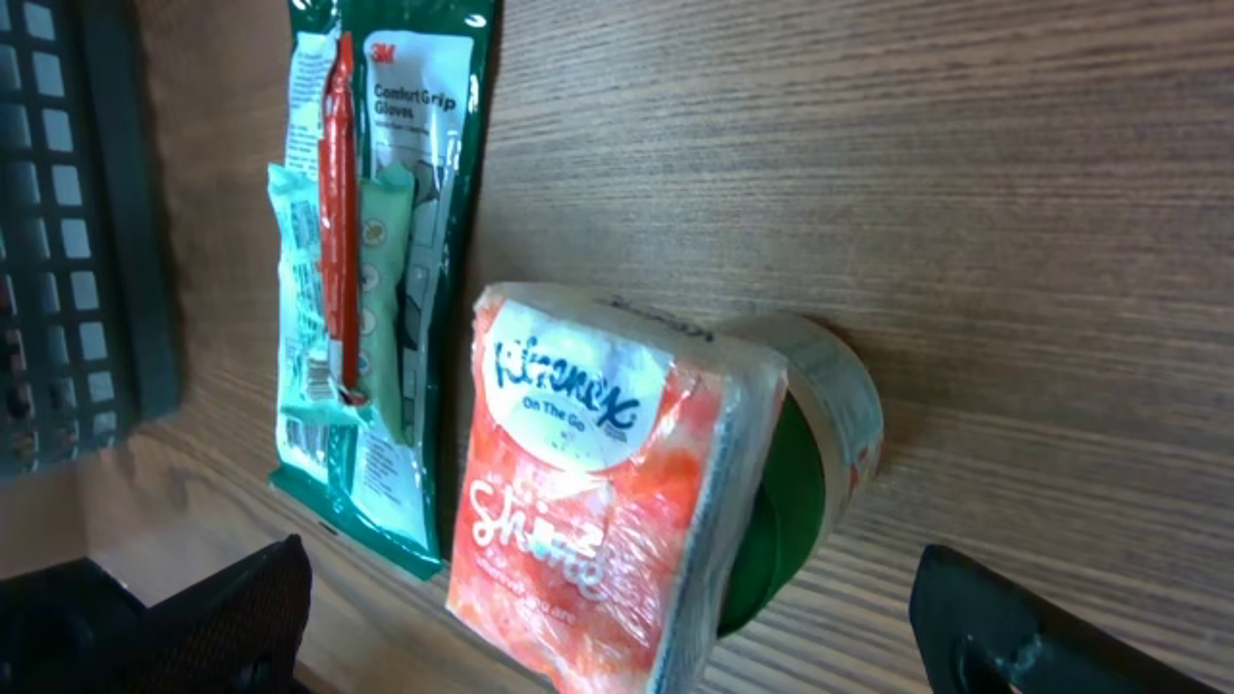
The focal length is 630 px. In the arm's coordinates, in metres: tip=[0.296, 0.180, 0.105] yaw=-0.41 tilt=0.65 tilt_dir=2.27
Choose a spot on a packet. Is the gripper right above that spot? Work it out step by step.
Packet: pixel (627, 401)
Going straight down, the gripper lands at: (641, 551)
Error right in the picture ~ -0.002 m
Error up in the picture ~ 0.025 m
Picture right, in the arm's axes = (cos(yaw), sin(yaw)) = (cos(-0.41), sin(-0.41)) = (0.917, -0.399)
Picture up, in the arm's axes = (-sin(yaw), cos(yaw)) = (0.399, 0.917)
Move = error right * picture right + error up * picture up = -0.002 * (0.917, -0.399) + 0.025 * (0.399, 0.917) = (0.008, 0.024) m
New position = tip + move = (0.296, 0.180) + (0.008, 0.024) = (0.304, 0.204) m
Distance to move = sqrt(0.008**2 + 0.024**2) = 0.025 m
Lined up (within 0.02 m)? 0.025 >= 0.02, so no
